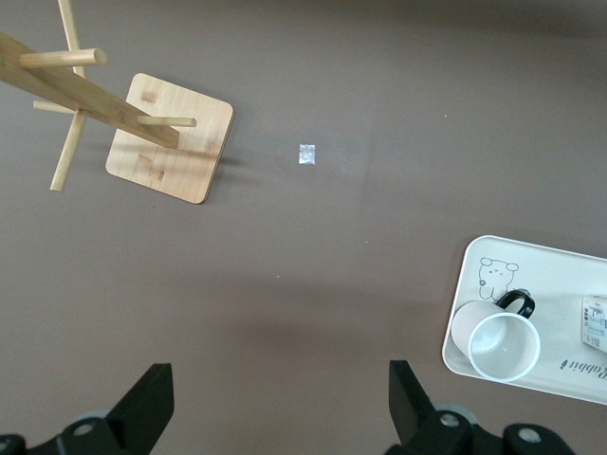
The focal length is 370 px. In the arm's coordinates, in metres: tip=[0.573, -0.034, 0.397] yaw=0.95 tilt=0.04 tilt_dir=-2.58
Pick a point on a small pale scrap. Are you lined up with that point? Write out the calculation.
Small pale scrap: pixel (306, 149)
Spot straight below the gripper: (310, 252)
Gap right in the picture: about -0.002 m
Gap up in the picture: about 0.157 m
Picture right, in the arm's axes = (cos(yaw), sin(yaw)) = (cos(0.95), sin(0.95)) = (0.582, 0.813)
Picture up, in the arm's axes = (-sin(yaw), cos(yaw)) = (-0.813, 0.582)
Move = gap right * picture right + gap up * picture up = -0.002 * (0.582, 0.813) + 0.157 * (-0.813, 0.582) = (-0.129, 0.090) m
New position = tip + move = (0.573, -0.034) + (-0.129, 0.090) = (0.444, 0.056) m
Distance to move = sqrt((-0.129)^2 + 0.090^2) = 0.157 m
Lined up (within 0.02 m)? 0.157 >= 0.02, so no
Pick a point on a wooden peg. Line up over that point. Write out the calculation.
Wooden peg: pixel (188, 122)
Spot straight below the gripper: (310, 252)
Gap right in the picture: about -0.132 m
Gap up in the picture: about 0.170 m
Picture right, in the arm's axes = (cos(yaw), sin(yaw)) = (cos(0.95), sin(0.95)) = (0.582, 0.813)
Picture up, in the arm's axes = (-sin(yaw), cos(yaw)) = (-0.813, 0.582)
Move = gap right * picture right + gap up * picture up = -0.132 * (0.582, 0.813) + 0.170 * (-0.813, 0.582) = (-0.215, -0.008) m
New position = tip + move = (0.573, -0.034) + (-0.215, -0.008) = (0.358, -0.042) m
Distance to move = sqrt((-0.215)^2 + (-0.008)^2) = 0.215 m
Lined up already (within 0.02 m)? 0.215 >= 0.02, so no
